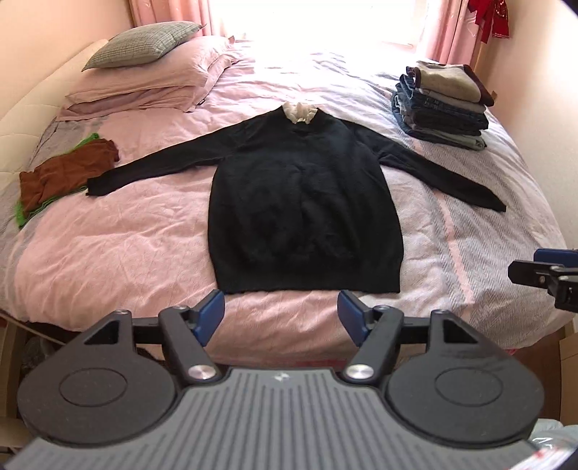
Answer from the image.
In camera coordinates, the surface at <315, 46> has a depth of one thousand one hundred seventy-eight millimetres.
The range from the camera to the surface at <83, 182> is six hundred forty-eight millimetres.
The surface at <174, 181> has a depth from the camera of six hundred fifty-two millimetres.
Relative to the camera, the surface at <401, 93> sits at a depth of seven hundred seventy-eight millimetres.
